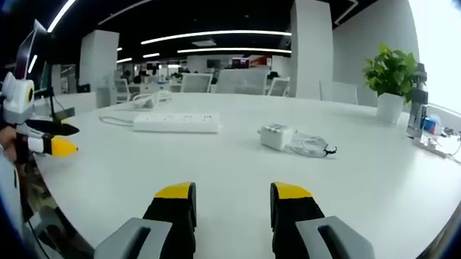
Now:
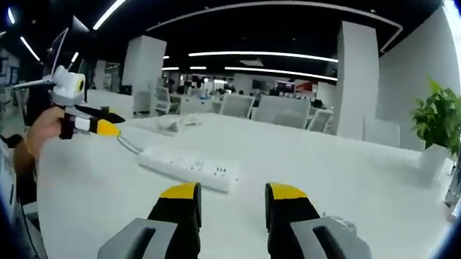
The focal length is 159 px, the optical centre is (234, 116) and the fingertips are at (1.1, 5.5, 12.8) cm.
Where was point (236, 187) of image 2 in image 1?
[223, 130]
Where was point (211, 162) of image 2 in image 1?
[198, 114]
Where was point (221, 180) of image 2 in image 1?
[209, 124]
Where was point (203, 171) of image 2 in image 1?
[193, 120]
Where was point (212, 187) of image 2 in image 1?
[203, 131]
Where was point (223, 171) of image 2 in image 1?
[209, 117]
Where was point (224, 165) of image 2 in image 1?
[209, 114]
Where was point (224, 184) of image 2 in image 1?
[213, 127]
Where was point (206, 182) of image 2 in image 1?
[197, 129]
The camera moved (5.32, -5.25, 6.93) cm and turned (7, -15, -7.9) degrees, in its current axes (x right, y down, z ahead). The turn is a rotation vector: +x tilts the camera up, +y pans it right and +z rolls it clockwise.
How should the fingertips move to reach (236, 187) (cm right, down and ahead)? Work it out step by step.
Same point in image 1: (223, 130)
Lens distortion: too large to triangulate
Depth ≈ 26.9 cm
Right of the camera ≈ 0.4 cm
Down from the camera ≈ 12.8 cm
Offset = (right, down, depth) - fingertips = (0.4, 12.8, 26.9) - (1.1, 5.5, 12.8) = (-0.7, 7.3, 14.1) cm
Is that point where the fingertips would close? no
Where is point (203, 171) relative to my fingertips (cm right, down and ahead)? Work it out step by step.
Same point in image 1: (193, 120)
Lens distortion: too large to triangulate
Depth ≈ 26.0 cm
Right of the camera ≈ -5.2 cm
Down from the camera ≈ 9.5 cm
Offset = (right, down, depth) - fingertips = (-5.2, 9.5, 26.0) - (1.1, 5.5, 12.8) = (-6.3, 4.0, 13.2) cm
Is that point where the fingertips would close? no
